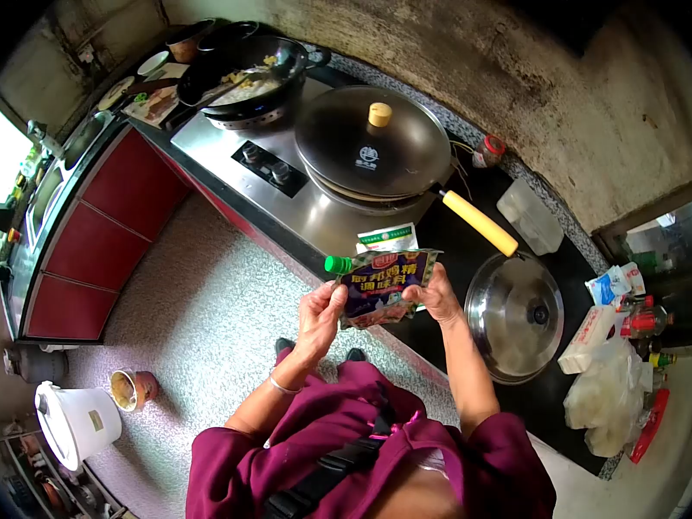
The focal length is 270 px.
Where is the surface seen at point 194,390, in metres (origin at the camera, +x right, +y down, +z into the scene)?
(-0.864, 0.726, 1.184)

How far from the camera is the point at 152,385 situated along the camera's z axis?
1.07 meters

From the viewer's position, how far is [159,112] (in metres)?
0.64

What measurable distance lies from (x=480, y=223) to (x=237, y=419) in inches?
19.79

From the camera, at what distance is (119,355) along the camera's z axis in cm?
117.8

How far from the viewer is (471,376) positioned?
356 mm

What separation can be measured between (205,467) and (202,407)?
1.34 m

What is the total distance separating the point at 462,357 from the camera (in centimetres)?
36.9

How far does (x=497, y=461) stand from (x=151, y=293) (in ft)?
5.60

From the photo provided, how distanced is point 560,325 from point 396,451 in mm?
602

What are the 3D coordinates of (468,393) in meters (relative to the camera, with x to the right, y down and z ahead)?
(0.196, 0.212, 0.351)

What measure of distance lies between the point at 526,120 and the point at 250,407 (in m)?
0.85

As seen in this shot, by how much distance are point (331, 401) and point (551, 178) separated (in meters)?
0.79

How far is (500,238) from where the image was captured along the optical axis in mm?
386

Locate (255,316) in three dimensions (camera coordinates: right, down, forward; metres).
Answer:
(-0.481, 0.296, 1.329)

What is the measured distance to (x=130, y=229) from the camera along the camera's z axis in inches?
43.33

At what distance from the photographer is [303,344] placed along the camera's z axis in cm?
33.7

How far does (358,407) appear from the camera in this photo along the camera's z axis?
386mm
